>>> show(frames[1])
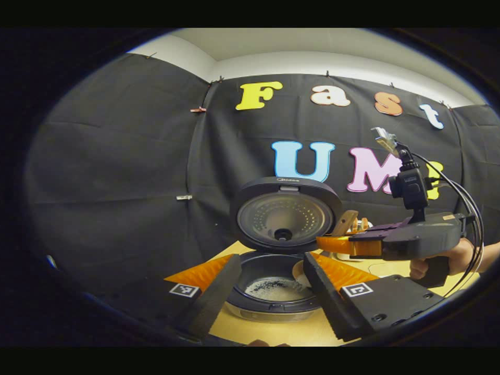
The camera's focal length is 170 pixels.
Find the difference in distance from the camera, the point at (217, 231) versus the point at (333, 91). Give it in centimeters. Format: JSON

{"value_cm": 31.8}

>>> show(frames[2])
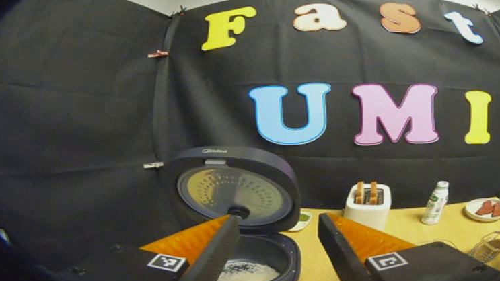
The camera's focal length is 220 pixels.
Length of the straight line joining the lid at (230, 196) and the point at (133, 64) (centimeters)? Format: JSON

{"value_cm": 97.6}

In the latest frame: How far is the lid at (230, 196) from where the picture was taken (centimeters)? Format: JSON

{"value_cm": 39.2}

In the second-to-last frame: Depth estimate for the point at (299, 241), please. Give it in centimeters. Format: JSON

{"value_cm": 38.4}

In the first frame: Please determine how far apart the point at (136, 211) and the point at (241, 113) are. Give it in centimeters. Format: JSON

{"value_cm": 89.4}

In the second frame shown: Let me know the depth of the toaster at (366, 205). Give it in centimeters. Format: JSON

{"value_cm": 53.5}

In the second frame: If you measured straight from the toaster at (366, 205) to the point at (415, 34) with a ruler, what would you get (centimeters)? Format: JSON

{"value_cm": 80.5}

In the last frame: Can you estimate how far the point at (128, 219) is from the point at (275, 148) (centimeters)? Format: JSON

{"value_cm": 86.5}

